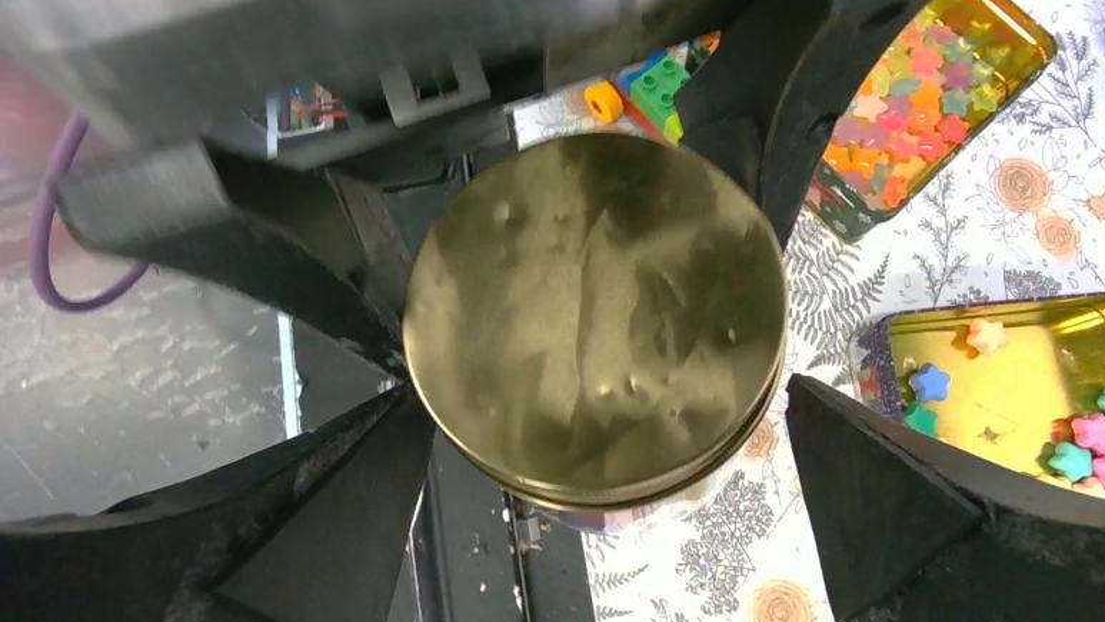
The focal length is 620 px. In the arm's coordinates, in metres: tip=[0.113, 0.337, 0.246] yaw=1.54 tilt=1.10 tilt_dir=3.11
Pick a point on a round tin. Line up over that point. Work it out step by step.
Round tin: pixel (595, 312)
Spot straight below the gripper: (608, 391)
Gap right in the image ≈ -0.003 m
Gap up in the image ≈ 0.014 m
Image right, in the arm's axes = (cos(yaw), sin(yaw)) = (cos(1.54), sin(1.54)) = (0.031, 1.000)
Image up, in the arm's axes = (-sin(yaw), cos(yaw)) = (-1.000, 0.031)
Move = gap right × image right + gap up × image up = -0.003 × (0.031, 1.000) + 0.014 × (-1.000, 0.031) = (-0.014, -0.003) m
New position = tip + move = (0.113, 0.337) + (-0.014, -0.003) = (0.099, 0.334) m
Length of the move = √((-0.014)² + (-0.003)²) = 0.014 m
Lined up already (within 0.02 m)? 0.014 < 0.02, so yes
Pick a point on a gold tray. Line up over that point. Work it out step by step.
Gold tray: pixel (1092, 341)
Spot straight below the gripper: (608, 391)
Gap right in the image ≈ 0.309 m
Gap up in the image ≈ 0.055 m
Image right, in the arm's axes = (cos(yaw), sin(yaw)) = (cos(1.54), sin(1.54)) = (0.031, 1.000)
Image up, in the arm's axes = (-sin(yaw), cos(yaw)) = (-1.000, 0.031)
Move = gap right × image right + gap up × image up = 0.309 × (0.031, 1.000) + 0.055 × (-1.000, 0.031) = (-0.045, 0.311) m
New position = tip + move = (0.113, 0.337) + (-0.045, 0.311) = (0.068, 0.648) m
Length of the move = √((-0.045)² + 0.311²) = 0.314 m
Lined up already (within 0.02 m)? 0.314 ≥ 0.02, so no
